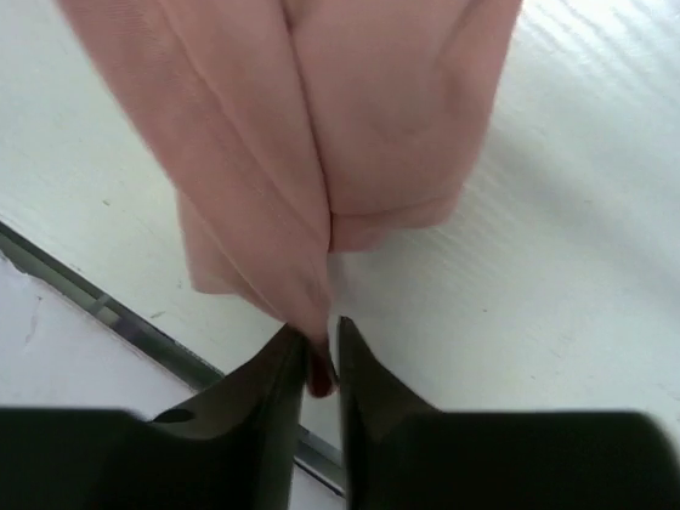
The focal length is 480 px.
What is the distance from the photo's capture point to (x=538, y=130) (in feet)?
0.428

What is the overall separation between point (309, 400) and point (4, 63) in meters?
0.157

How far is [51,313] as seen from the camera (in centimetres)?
19.2

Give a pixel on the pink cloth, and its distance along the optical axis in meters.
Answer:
(317, 123), 0.141 meters

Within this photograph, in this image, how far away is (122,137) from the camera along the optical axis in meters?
0.158

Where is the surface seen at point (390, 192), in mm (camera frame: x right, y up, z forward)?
(15, 19, 144)

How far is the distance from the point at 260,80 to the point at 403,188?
5.2cm

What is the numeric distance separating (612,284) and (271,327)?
0.114m

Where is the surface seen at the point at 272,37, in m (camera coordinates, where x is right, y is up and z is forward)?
(-0.018, 0.060, 0.132)

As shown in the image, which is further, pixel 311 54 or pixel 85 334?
pixel 85 334

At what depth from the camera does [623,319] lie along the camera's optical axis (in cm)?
14.6

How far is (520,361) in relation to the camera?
159 mm

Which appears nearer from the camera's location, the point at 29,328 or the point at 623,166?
the point at 623,166

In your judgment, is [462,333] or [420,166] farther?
[462,333]

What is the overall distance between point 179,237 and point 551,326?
13.0 cm

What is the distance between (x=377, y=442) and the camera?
0.041 metres

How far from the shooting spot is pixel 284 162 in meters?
0.146

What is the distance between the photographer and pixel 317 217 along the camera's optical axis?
15.0 cm
